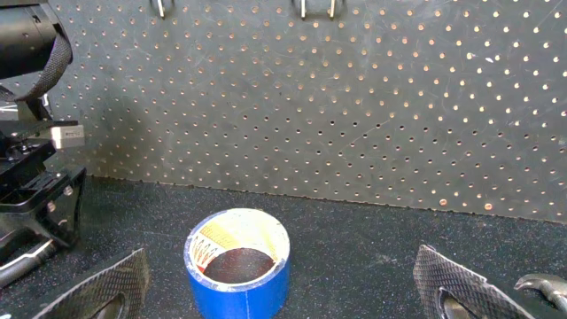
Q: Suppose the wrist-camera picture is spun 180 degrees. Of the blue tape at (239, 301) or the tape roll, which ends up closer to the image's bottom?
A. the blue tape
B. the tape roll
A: B
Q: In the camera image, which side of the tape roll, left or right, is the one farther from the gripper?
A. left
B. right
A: A
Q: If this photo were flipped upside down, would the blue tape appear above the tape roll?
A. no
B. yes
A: B
